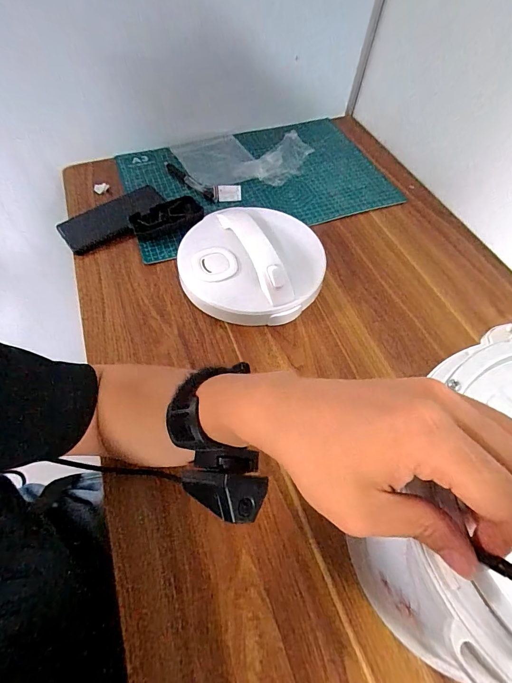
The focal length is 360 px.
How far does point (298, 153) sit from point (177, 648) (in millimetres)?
674

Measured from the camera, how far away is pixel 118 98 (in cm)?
86.5

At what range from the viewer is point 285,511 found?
0.34 m

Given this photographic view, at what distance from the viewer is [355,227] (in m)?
0.56

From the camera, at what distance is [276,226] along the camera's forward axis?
0.51m

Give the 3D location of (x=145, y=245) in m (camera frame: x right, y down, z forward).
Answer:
(-0.162, -0.140, 0.524)

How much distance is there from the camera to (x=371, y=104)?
0.75 meters

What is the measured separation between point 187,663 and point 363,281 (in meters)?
0.46

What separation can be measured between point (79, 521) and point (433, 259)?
23.50 inches

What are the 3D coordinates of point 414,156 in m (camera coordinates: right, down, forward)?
(0.395, -0.460, 0.892)

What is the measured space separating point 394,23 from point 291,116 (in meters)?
0.23

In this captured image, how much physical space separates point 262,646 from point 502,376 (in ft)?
0.91

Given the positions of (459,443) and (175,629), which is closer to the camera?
(459,443)

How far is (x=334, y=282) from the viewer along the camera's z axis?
0.50 meters

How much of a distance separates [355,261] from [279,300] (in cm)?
15.6

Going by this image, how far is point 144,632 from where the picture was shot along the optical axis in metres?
0.29

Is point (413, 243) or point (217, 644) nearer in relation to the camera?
point (217, 644)

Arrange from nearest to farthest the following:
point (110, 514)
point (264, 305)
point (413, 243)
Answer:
point (110, 514)
point (264, 305)
point (413, 243)

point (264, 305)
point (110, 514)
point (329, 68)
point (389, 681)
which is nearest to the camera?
point (389, 681)

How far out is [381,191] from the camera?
0.61 meters

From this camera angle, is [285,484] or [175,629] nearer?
[175,629]

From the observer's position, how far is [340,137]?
68.6 cm

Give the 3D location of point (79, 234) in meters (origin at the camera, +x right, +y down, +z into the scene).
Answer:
(-0.266, -0.160, 0.538)
